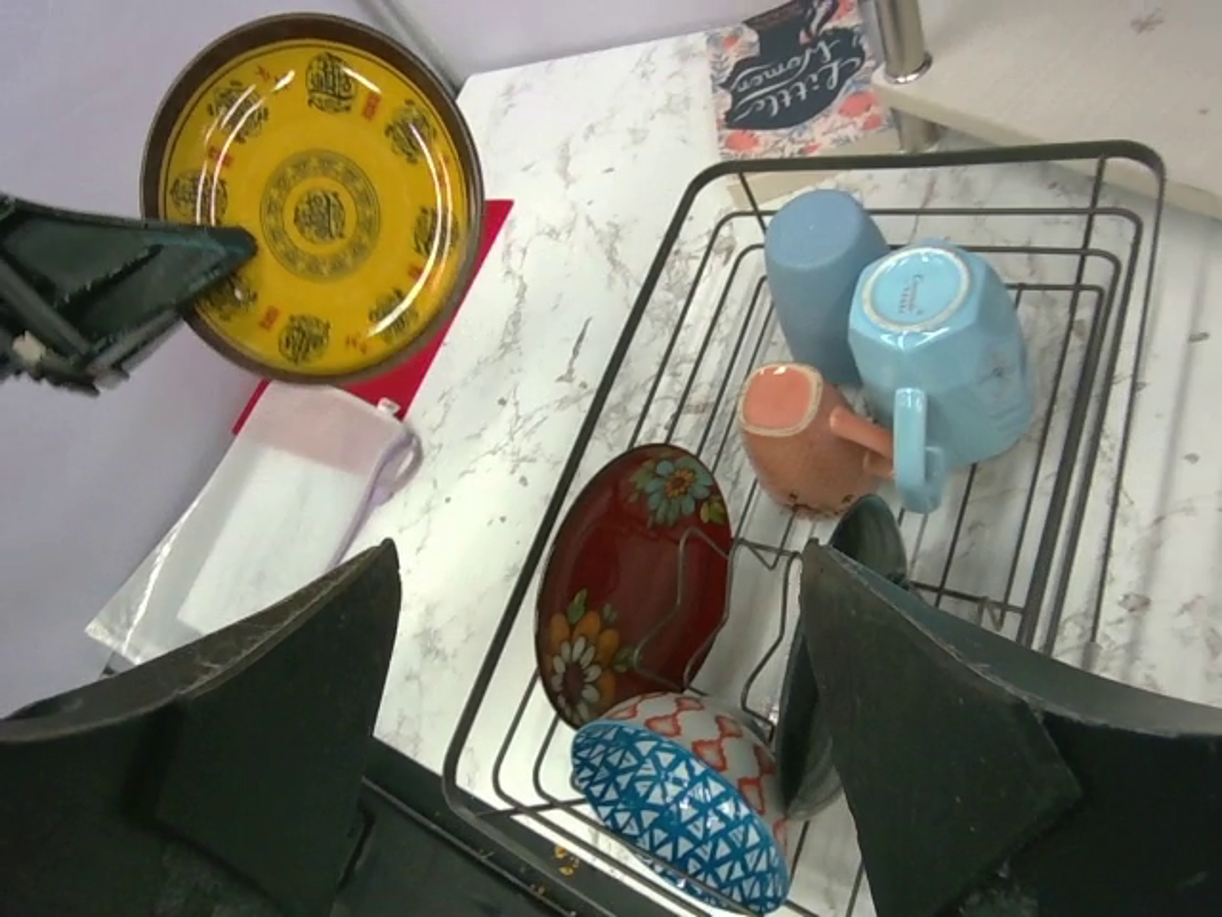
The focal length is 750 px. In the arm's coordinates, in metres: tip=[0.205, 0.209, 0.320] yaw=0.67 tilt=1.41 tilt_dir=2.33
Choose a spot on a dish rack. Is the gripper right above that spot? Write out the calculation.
Dish rack: pixel (1012, 554)
Spot straight below the gripper: (889, 759)
Gap right in the image: about 0.083 m
Gap up in the image: about 0.096 m
Image right, in the arm's axes = (cos(yaw), sin(yaw)) = (cos(0.67), sin(0.67)) = (0.784, 0.621)
Image up, in the arm's axes = (-sin(yaw), cos(yaw)) = (-0.621, 0.784)
Move = gap right * image right + gap up * image up = 0.083 * (0.784, 0.621) + 0.096 * (-0.621, 0.784) = (0.005, 0.127) m
Target = tip + move = (0.205, 0.209) + (0.005, 0.127) = (0.210, 0.336) m
Length of the move = sqrt(0.005^2 + 0.127^2) = 0.127 m
Lined up (within 0.02 m)? 0.127 >= 0.02, so no
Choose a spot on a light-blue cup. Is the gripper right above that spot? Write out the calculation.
Light-blue cup: pixel (936, 333)
Spot straight below the gripper: (889, 759)
Gap right in the image: about 0.073 m
Gap up in the image: about 0.155 m
Image right, in the arm's axes = (cos(yaw), sin(yaw)) = (cos(0.67), sin(0.67)) = (0.784, 0.621)
Image up, in the arm's axes = (-sin(yaw), cos(yaw)) = (-0.621, 0.784)
Move = gap right * image right + gap up * image up = 0.073 * (0.784, 0.621) + 0.155 * (-0.621, 0.784) = (-0.039, 0.167) m
Target = tip + move = (0.205, 0.209) + (-0.039, 0.167) = (0.166, 0.376) m
Length of the move = sqrt((-0.039)^2 + 0.167^2) = 0.171 m
Lined up (within 0.02 m)? 0.171 >= 0.02, so no
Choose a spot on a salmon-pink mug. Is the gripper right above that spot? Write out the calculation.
Salmon-pink mug: pixel (821, 457)
Spot straight below the gripper: (889, 759)
Gap right in the image: about 0.007 m (as if seen from straight overhead; perspective puts the point's pixel left of the landing spot)
Gap up in the image: about 0.134 m
Image right, in the arm's axes = (cos(yaw), sin(yaw)) = (cos(0.67), sin(0.67)) = (0.784, 0.621)
Image up, in the arm's axes = (-sin(yaw), cos(yaw)) = (-0.621, 0.784)
Move = gap right * image right + gap up * image up = 0.007 * (0.784, 0.621) + 0.134 * (-0.621, 0.784) = (-0.078, 0.109) m
Target = tip + move = (0.205, 0.209) + (-0.078, 0.109) = (0.127, 0.318) m
Length of the move = sqrt((-0.078)^2 + 0.109^2) = 0.134 m
Lined up (within 0.02 m)? 0.134 >= 0.02, so no
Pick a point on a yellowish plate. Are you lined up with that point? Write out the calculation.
Yellowish plate: pixel (308, 134)
Spot straight below the gripper: (889, 759)
Gap right in the image: about -0.144 m
Gap up in the image: about 0.226 m
Image right, in the arm's axes = (cos(yaw), sin(yaw)) = (cos(0.67), sin(0.67)) = (0.784, 0.621)
Image up, in the arm's axes = (-sin(yaw), cos(yaw)) = (-0.621, 0.784)
Move = gap right * image right + gap up * image up = -0.144 * (0.784, 0.621) + 0.226 * (-0.621, 0.784) = (-0.253, 0.088) m
Target = tip + move = (0.205, 0.209) + (-0.253, 0.088) = (-0.048, 0.297) m
Length of the move = sqrt((-0.253)^2 + 0.088^2) = 0.268 m
Lined up (within 0.02 m)? 0.268 >= 0.02, so no
